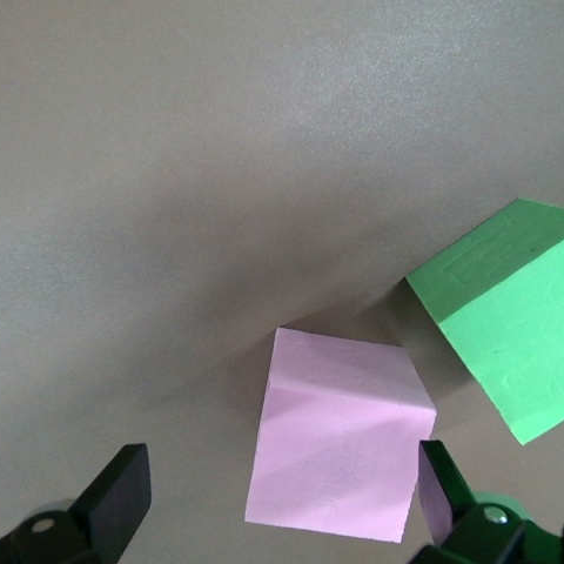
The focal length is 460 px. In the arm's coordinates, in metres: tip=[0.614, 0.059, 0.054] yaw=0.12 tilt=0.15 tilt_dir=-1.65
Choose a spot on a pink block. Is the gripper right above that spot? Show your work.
Pink block: pixel (341, 436)
Going straight down, the gripper lands at: (284, 445)
Gap right in the picture ≈ 0.021 m
Gap up in the picture ≈ 0.004 m
Picture right, in the arm's axes = (cos(yaw), sin(yaw)) = (cos(0.12), sin(0.12)) = (0.993, 0.120)
Picture up, in the arm's axes = (-sin(yaw), cos(yaw)) = (-0.120, 0.993)
Move = gap right × picture right + gap up × picture up = 0.021 × (0.993, 0.120) + 0.004 × (-0.120, 0.993) = (0.020, 0.006) m
Goal = tip + move = (0.614, 0.059) + (0.020, 0.006) = (0.634, 0.065) m
Length of the move = √(0.020² + 0.006²) = 0.021 m
Lined up (within 0.02 m)? 0.021 ≥ 0.02, so no
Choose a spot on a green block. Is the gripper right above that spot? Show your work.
Green block: pixel (541, 319)
Going straight down, the gripper lands at: (284, 445)
Gap right in the picture ≈ 0.086 m
Gap up in the picture ≈ 0.049 m
Picture right, in the arm's axes = (cos(yaw), sin(yaw)) = (cos(0.12), sin(0.12)) = (0.993, 0.120)
Picture up, in the arm's axes = (-sin(yaw), cos(yaw)) = (-0.120, 0.993)
Move = gap right × picture right + gap up × picture up = 0.086 × (0.993, 0.120) + 0.049 × (-0.120, 0.993) = (0.080, 0.059) m
Goal = tip + move = (0.614, 0.059) + (0.080, 0.059) = (0.694, 0.118) m
Length of the move = √(0.080² + 0.059²) = 0.099 m
Lined up (within 0.02 m)? 0.099 ≥ 0.02, so no
